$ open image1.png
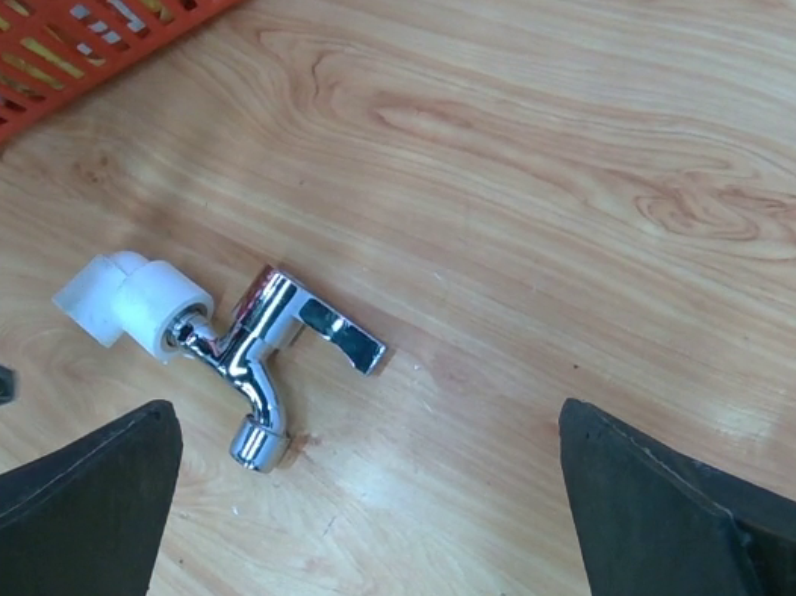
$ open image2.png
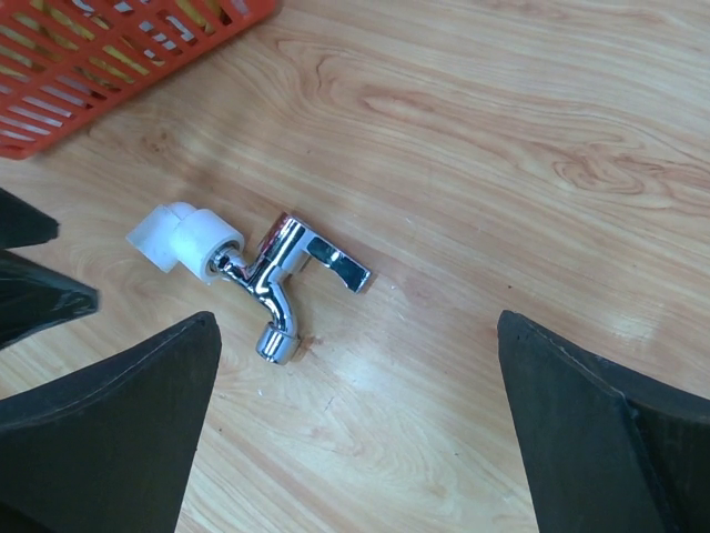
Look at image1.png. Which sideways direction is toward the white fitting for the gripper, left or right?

left

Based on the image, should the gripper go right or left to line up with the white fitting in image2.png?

left

